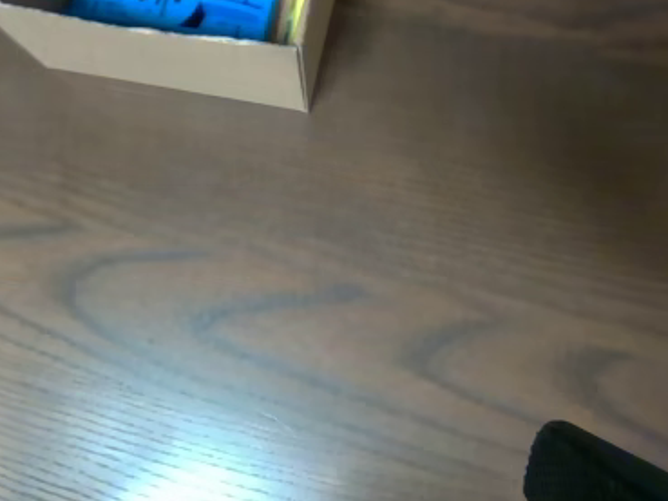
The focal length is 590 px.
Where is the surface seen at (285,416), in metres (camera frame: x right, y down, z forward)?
(-0.032, 0.105, 0.370)

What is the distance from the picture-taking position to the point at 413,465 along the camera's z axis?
368 mm

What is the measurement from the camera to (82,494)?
36.3 cm

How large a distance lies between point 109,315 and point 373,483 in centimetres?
20.0

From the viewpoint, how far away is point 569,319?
379 mm

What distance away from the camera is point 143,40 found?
0.305 metres

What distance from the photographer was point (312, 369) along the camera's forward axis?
1.225 feet

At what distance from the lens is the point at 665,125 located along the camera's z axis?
392 mm

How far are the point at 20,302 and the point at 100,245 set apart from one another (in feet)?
0.226

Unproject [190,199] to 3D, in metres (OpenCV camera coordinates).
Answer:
(-0.096, -0.034, 0.384)

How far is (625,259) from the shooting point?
0.383 meters

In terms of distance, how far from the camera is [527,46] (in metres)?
0.397

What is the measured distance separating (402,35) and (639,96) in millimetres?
150

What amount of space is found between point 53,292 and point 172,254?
0.087 m

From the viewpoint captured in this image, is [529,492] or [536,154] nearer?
[529,492]

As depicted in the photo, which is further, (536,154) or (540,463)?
(536,154)

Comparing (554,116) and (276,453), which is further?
(554,116)

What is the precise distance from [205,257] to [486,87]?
21.1 cm

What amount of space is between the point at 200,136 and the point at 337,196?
101 mm

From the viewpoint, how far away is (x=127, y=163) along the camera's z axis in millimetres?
386

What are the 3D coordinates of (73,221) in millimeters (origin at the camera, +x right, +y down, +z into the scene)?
(-179, -20, 381)
